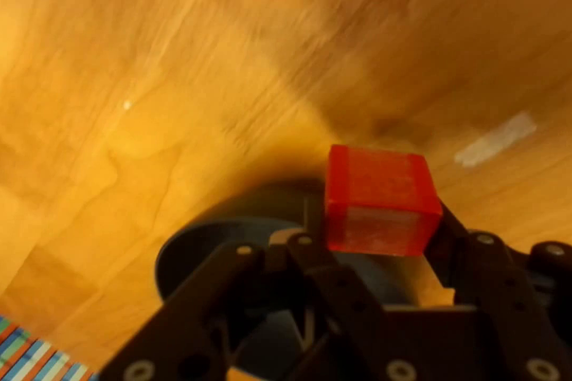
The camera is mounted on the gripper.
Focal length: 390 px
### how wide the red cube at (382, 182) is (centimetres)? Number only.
4.4

